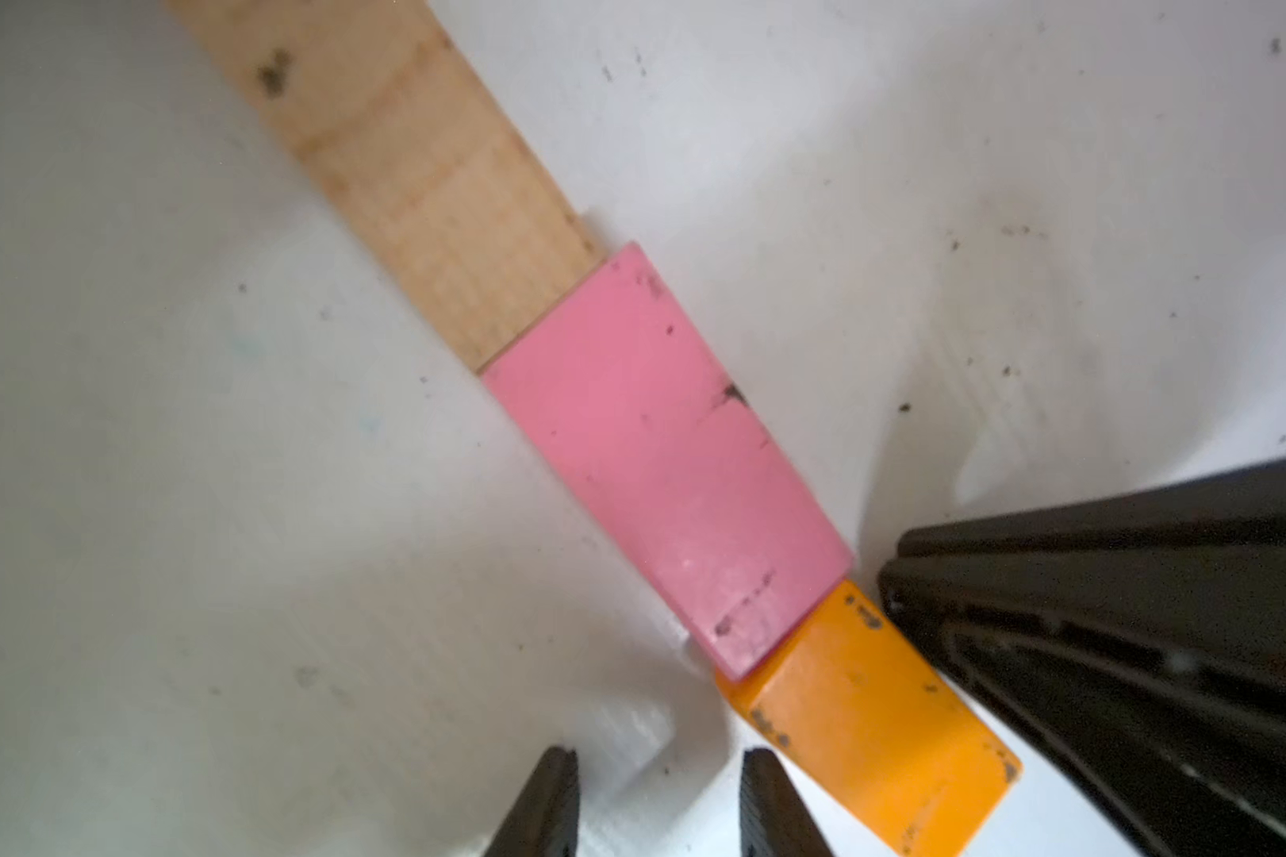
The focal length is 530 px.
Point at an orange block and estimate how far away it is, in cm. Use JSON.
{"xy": [868, 734], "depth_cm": 9.3}
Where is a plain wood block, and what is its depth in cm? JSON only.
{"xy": [414, 172], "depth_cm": 6.8}
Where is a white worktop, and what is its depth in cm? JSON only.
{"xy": [151, 495], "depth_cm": 7.2}
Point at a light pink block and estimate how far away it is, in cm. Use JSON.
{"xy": [662, 463], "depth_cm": 7.9}
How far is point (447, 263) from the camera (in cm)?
7.1
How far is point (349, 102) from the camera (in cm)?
6.6
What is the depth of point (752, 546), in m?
0.084
